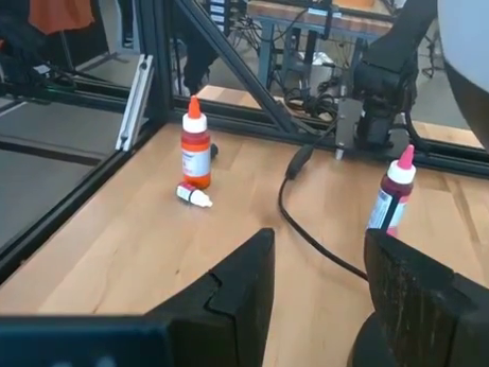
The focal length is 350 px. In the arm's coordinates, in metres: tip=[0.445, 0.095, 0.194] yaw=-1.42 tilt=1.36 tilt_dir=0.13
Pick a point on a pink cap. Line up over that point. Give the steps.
Pink cap: pixel (404, 163)
Going straight down, the gripper lands: below the image
Gap right in the image ≈ 0.116 m
Gap up in the image ≈ 0.236 m
Image right, in the arm's axes = (cos(yaw), sin(yaw)) = (cos(-1.42), sin(-1.42)) = (0.150, -0.989)
Image up, in the arm's axes = (-sin(yaw), cos(yaw)) = (0.989, 0.150)
Move = gap right × image right + gap up × image up = 0.116 × (0.150, -0.989) + 0.236 × (0.989, 0.150) = (0.251, -0.079) m
Goal = tip + move = (0.445, 0.095) + (0.251, -0.079) = (0.696, 0.016) m
Distance to move = √(0.251² + (-0.079)²) = 0.263 m
Lined up already (within 0.02 m)? 0.263 ≥ 0.02, so no
